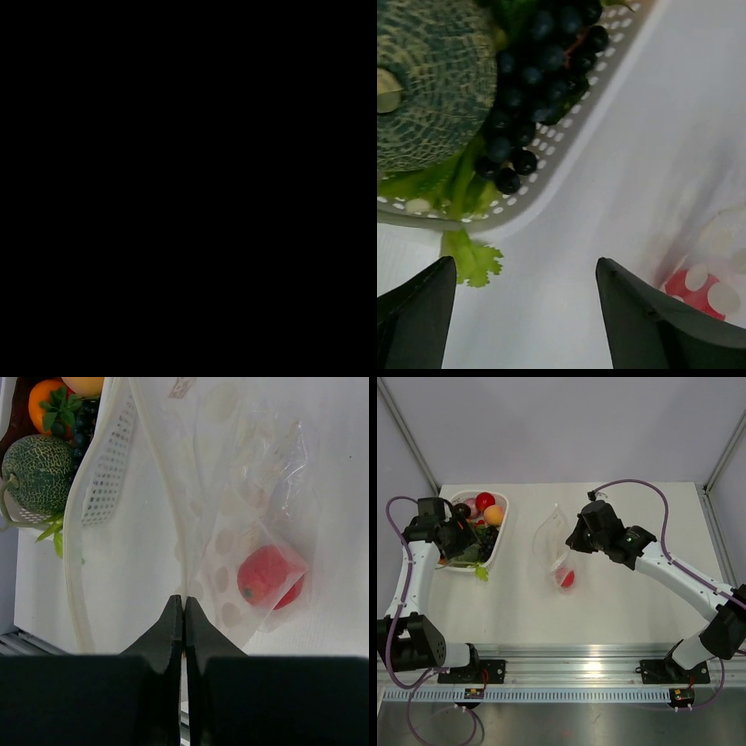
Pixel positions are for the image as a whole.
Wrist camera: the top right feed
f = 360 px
Ignoring left-right and up-down, how far ahead of the fingers along the tool axis is the green leaf near (468,260)? In centimeters, please. Round it.
=> 5cm
Where is the green leaf near (468,260) left-right relative to the gripper fingers, and how far? In centimeters, please. Round it.
=> Left 4cm
